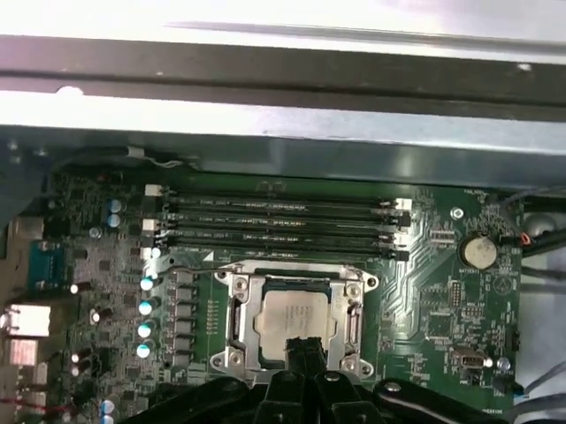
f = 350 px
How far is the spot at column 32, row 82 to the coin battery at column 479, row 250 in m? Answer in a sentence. It's about 0.232 m.
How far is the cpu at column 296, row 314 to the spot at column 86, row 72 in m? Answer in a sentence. It's about 0.174 m.
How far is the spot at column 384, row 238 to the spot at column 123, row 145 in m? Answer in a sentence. It's about 0.154 m.
